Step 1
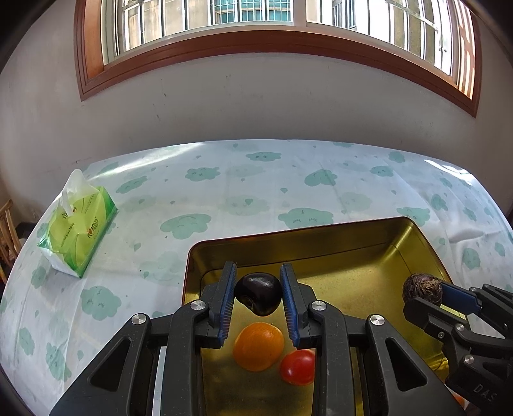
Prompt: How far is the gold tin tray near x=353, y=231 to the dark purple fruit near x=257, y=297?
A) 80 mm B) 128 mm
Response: B) 128 mm

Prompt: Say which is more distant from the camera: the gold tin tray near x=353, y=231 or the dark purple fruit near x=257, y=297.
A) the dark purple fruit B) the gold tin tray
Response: B) the gold tin tray

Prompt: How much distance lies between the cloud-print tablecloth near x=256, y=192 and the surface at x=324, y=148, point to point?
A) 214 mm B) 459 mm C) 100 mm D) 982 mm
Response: A) 214 mm

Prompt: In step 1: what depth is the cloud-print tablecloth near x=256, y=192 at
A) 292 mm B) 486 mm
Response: A) 292 mm

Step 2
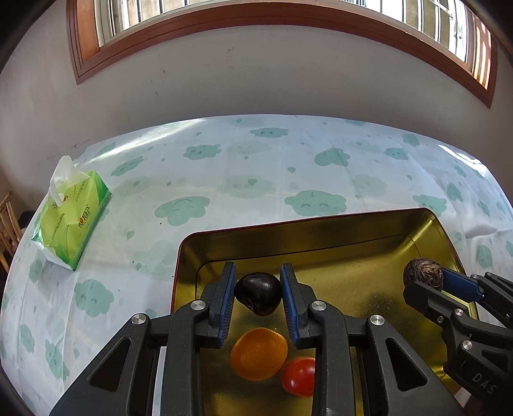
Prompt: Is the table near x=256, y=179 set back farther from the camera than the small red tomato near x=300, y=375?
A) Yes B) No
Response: A) Yes

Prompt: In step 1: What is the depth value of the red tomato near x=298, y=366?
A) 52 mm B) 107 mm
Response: B) 107 mm

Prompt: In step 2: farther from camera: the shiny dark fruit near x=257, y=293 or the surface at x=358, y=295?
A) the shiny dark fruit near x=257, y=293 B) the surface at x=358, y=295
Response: B) the surface at x=358, y=295

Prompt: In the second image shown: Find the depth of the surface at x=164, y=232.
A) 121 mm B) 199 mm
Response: B) 199 mm

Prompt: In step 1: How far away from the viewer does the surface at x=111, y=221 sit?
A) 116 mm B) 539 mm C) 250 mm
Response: C) 250 mm

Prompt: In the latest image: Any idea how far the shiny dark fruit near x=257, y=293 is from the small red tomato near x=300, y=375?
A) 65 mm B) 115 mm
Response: A) 65 mm

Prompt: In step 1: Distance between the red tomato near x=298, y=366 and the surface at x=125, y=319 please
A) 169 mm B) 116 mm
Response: A) 169 mm

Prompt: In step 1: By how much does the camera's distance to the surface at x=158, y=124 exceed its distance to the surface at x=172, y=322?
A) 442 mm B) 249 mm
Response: A) 442 mm

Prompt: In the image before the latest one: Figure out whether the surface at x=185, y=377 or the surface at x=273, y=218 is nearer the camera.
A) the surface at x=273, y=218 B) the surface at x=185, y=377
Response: B) the surface at x=185, y=377

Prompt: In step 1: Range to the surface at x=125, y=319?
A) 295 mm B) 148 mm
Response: B) 148 mm

